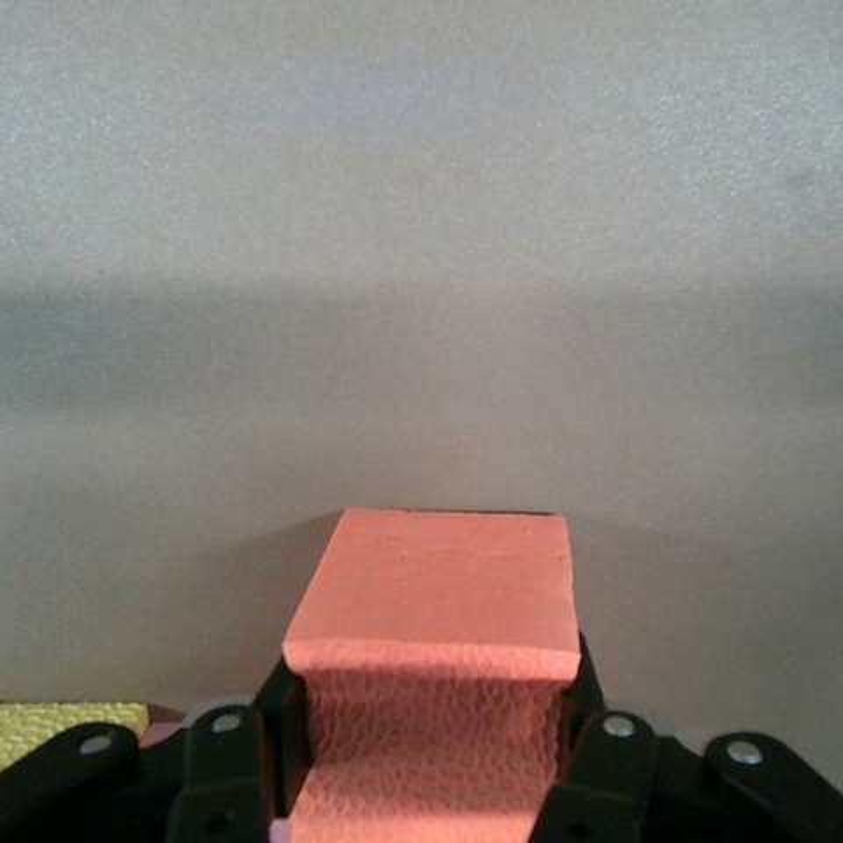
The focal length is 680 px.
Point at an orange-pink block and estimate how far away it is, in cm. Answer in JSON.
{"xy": [432, 641], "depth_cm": 13.5}
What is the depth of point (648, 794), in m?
0.099
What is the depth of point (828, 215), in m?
0.167
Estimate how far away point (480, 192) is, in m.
0.162
